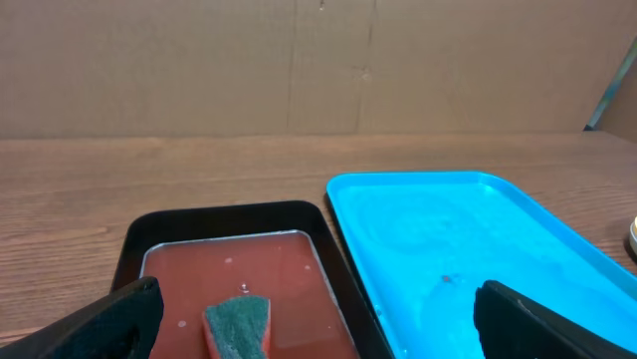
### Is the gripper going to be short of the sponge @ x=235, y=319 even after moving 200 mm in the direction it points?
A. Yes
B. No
B. No

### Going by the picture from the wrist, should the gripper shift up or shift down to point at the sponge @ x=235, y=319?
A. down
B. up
A. down

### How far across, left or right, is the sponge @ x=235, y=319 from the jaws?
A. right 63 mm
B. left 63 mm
B. left 63 mm

